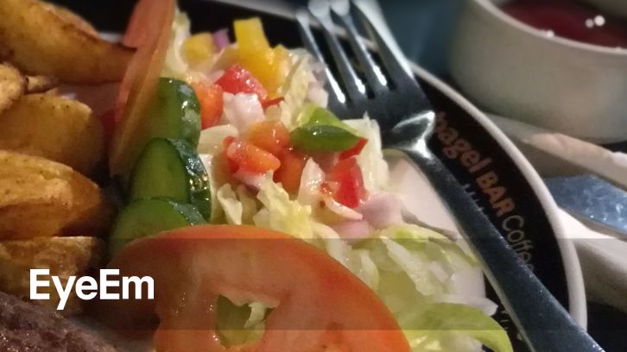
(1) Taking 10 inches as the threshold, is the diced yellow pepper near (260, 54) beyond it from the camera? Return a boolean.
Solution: True
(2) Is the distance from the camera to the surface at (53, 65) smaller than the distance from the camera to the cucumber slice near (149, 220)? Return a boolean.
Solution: False
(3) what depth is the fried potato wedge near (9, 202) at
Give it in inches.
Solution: Approximately 12.2 inches
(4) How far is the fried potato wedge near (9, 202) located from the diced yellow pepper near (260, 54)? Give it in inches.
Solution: Approximately 4.2 inches
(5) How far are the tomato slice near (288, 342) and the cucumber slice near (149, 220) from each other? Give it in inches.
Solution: Approximately 1.9 inches
